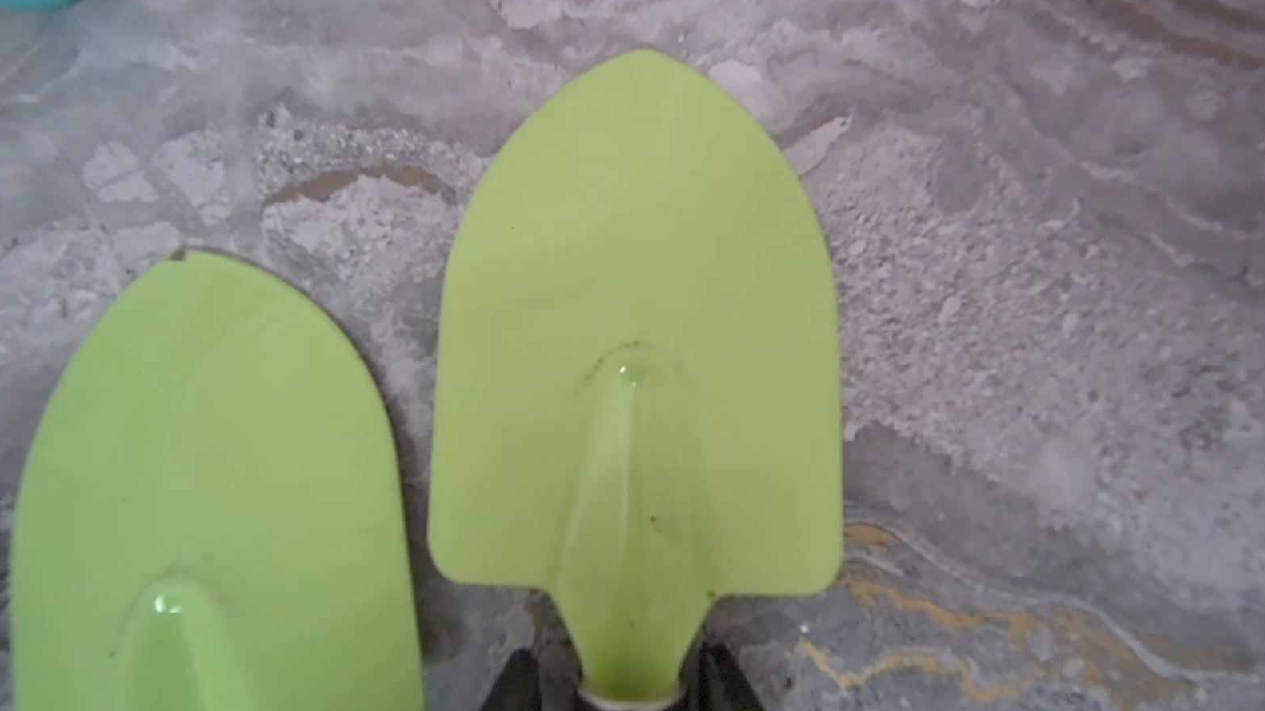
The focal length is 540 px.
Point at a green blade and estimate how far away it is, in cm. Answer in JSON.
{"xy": [216, 615], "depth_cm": 9.3}
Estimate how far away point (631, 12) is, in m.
0.111
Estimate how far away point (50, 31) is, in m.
0.116
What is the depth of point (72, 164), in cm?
11.4
